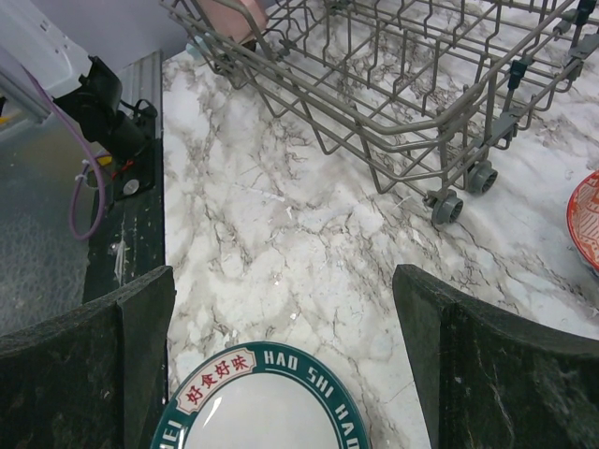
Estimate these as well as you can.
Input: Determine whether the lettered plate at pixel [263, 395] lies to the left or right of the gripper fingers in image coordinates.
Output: left
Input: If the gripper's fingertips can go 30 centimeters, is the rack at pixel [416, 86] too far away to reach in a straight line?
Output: Yep
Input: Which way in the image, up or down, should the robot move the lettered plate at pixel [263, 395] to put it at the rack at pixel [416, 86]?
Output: up
